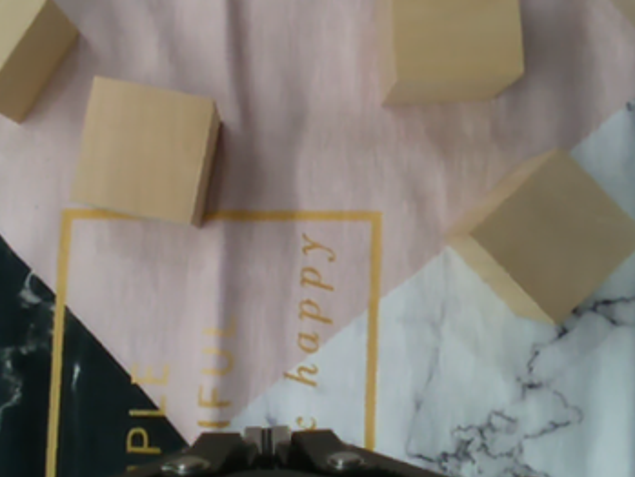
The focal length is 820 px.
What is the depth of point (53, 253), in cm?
43.9
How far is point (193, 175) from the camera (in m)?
0.38
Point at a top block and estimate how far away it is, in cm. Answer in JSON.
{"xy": [448, 2], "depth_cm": 38.9}
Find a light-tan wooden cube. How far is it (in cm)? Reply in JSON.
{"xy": [153, 124], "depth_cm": 38.5}
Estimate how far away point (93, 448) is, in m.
0.43
